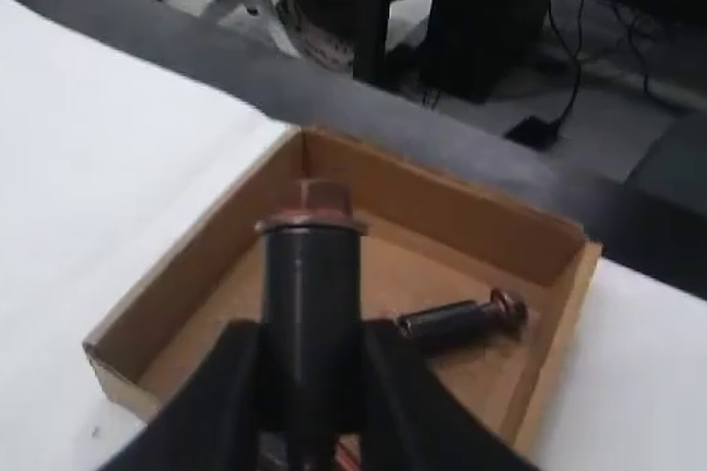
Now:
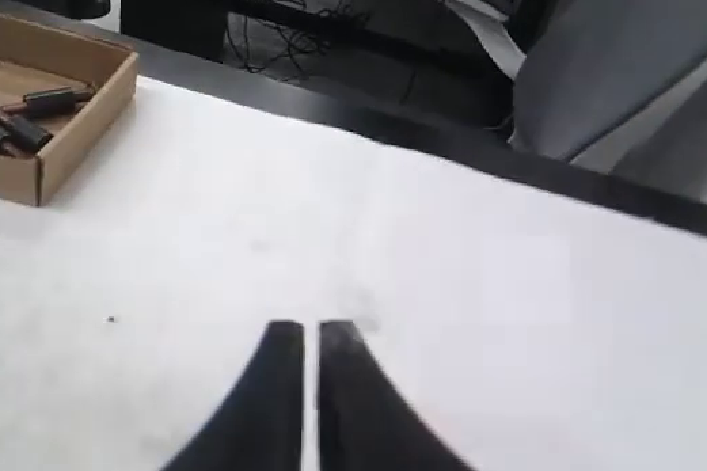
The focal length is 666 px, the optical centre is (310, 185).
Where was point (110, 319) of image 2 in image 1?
out of view
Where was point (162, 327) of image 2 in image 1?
out of view
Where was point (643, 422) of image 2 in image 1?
out of view
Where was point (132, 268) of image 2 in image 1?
out of view
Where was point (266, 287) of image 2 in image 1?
out of view
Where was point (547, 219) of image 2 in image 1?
out of view
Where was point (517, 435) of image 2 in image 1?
out of view
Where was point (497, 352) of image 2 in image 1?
out of view
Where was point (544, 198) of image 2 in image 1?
out of view
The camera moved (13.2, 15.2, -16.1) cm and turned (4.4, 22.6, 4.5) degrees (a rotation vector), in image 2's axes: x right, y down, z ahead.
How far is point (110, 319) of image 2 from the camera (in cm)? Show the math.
Match in image 1: out of view, so can't triangulate
Estimated depth ≈ 36.6 cm
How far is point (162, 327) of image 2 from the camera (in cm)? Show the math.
Match in image 1: out of view, so can't triangulate
Estimated depth ≈ 36.7 cm
